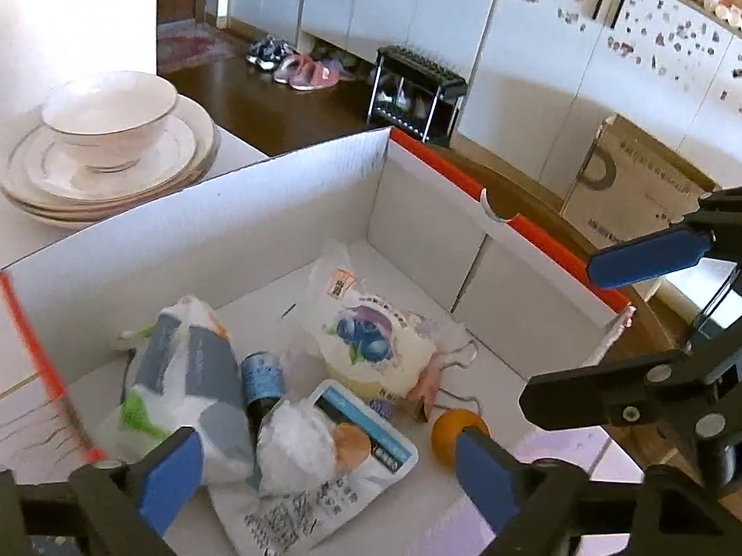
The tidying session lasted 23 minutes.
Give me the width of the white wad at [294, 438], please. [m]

About 0.039m.

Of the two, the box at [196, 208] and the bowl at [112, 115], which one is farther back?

The bowl.

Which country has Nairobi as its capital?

Kenya

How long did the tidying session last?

23 minutes

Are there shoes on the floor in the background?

Yes, there are.

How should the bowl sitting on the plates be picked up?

Gently by the rim, keeping it level.

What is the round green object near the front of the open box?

It's orange, not green; it looks like an orange fruit.

